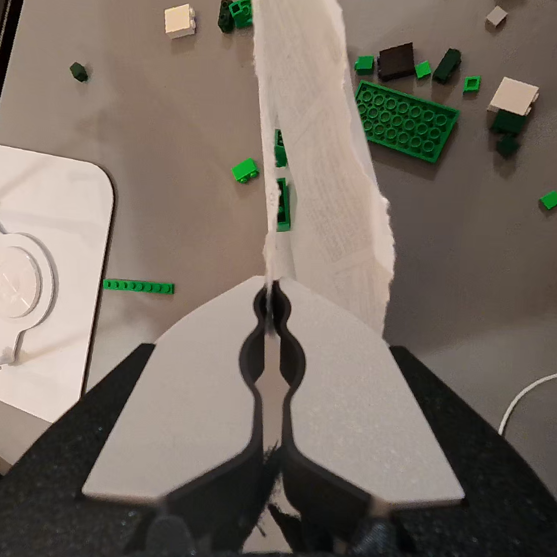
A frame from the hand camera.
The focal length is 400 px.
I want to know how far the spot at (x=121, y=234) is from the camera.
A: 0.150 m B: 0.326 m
B

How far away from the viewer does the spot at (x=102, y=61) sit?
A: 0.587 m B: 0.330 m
B

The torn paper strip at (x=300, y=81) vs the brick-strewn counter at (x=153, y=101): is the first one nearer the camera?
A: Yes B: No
A

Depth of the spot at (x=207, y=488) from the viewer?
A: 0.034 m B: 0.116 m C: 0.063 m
C

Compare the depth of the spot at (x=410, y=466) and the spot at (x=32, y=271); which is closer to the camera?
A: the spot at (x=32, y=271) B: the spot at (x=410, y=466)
B

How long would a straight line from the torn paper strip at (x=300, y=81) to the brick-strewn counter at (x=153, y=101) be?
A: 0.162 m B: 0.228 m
B

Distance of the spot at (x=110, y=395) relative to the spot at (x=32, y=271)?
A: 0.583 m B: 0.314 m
B

